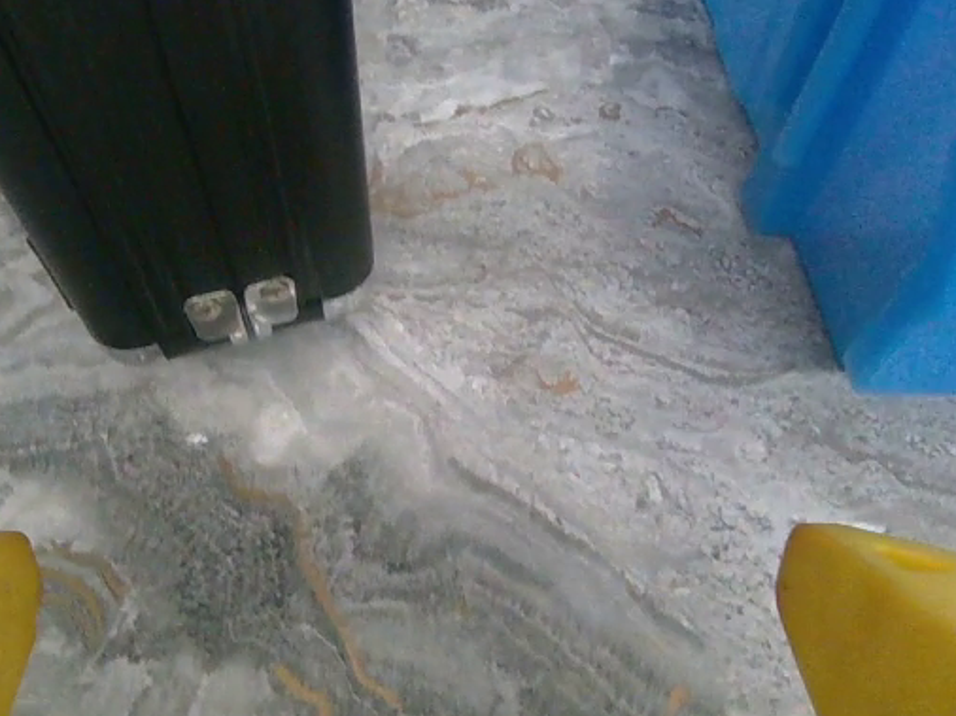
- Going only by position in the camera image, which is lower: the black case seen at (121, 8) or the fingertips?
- In the camera image, the fingertips appear lower than the black case seen at (121, 8).
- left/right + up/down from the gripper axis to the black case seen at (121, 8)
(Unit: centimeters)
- Go 3.9 centimeters left and 6.3 centimeters up.
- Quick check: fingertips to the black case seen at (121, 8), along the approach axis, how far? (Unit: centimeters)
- 3.9 centimeters more.
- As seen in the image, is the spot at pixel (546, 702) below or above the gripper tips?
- The spot at pixel (546, 702) appears below the gripper tips in the image.
